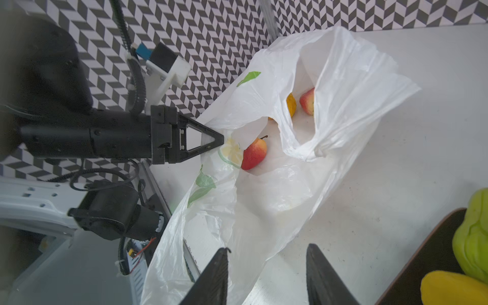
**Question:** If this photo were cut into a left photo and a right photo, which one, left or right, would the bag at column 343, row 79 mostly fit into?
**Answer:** right

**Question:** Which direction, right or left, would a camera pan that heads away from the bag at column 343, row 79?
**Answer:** left

